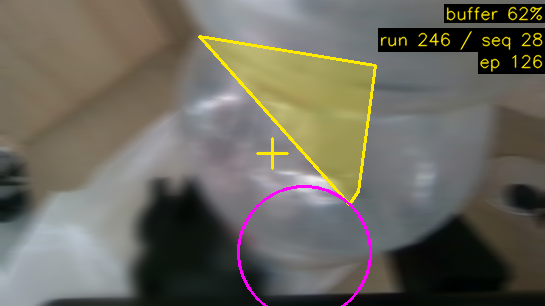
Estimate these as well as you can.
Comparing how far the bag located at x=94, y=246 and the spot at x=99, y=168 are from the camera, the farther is the spot at x=99, y=168.
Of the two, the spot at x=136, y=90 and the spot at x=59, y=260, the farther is the spot at x=136, y=90.
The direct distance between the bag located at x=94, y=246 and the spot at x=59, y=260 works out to 1 in.
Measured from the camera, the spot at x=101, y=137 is 17 in away.
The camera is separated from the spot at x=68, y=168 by 16 in.
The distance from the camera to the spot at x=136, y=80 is 20 in.
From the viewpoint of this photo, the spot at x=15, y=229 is 51 in away.
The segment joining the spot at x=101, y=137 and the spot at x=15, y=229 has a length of 52 in.
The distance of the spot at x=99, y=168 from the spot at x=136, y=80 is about 8 in.
